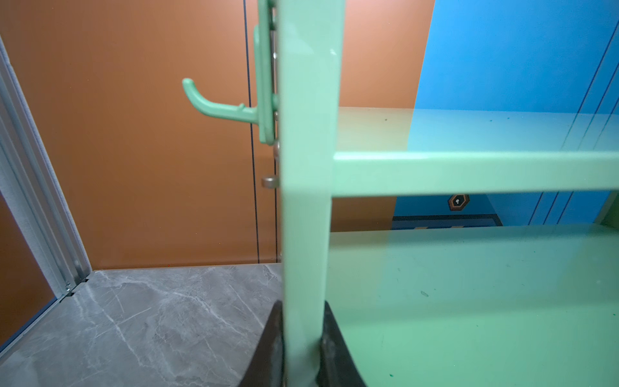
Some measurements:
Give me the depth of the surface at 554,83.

0.378 m

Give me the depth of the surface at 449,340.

0.171 m

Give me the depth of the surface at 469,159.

0.062 m

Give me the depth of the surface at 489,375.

0.149 m

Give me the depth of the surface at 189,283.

0.377 m

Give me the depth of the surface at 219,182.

0.388 m

